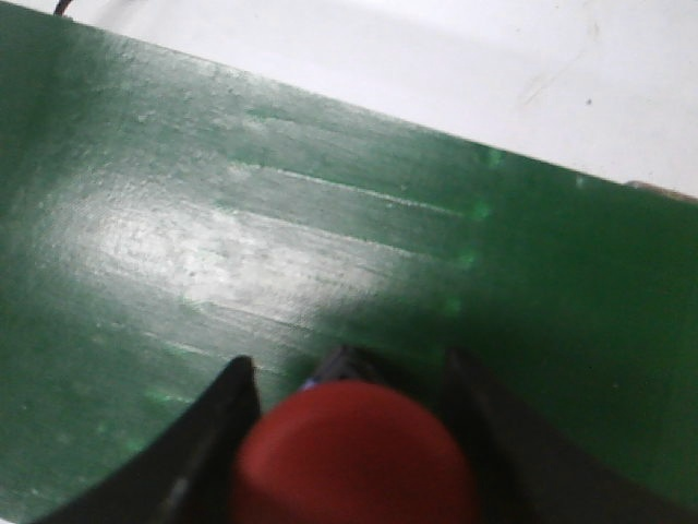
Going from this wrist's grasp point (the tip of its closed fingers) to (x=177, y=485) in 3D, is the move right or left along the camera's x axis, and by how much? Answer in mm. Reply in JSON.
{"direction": "left", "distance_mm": 27}

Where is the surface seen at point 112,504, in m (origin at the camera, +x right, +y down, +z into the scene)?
(-0.028, 0.031, 0.065)

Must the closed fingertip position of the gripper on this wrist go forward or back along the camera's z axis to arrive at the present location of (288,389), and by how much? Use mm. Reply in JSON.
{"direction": "forward", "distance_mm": 36}

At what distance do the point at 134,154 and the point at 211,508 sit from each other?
0.361 feet

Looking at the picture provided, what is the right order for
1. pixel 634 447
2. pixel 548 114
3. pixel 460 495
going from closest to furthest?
pixel 460 495 → pixel 634 447 → pixel 548 114

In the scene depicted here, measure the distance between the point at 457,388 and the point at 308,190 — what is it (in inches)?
2.92

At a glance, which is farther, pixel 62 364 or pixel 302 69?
pixel 302 69

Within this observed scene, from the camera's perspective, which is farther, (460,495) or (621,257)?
(621,257)

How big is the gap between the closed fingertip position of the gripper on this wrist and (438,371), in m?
0.04

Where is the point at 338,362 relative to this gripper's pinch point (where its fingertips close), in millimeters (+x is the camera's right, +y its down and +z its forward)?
(-5, -1, 29)

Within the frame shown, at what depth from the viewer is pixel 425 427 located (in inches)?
3.46

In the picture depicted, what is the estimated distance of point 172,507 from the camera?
0.07m

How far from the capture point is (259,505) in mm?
82

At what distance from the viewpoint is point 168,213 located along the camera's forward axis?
16.1cm

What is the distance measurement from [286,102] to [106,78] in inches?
2.22

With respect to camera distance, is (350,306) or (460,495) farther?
(350,306)

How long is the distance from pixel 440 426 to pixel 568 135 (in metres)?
0.19

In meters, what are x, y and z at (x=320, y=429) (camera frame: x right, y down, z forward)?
(-0.004, 0.029, 0.086)

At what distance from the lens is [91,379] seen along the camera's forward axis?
0.15 meters

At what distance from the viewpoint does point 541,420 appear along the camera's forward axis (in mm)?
85

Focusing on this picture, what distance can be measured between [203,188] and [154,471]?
4.01 inches

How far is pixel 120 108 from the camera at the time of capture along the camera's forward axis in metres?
0.17

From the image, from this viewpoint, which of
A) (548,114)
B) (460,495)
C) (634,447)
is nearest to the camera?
(460,495)

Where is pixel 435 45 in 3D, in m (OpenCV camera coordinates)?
(0.041, -0.093, 0.246)

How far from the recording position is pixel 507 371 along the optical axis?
152mm

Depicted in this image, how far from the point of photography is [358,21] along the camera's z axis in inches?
9.78

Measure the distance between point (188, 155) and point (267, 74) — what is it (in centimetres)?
9.7
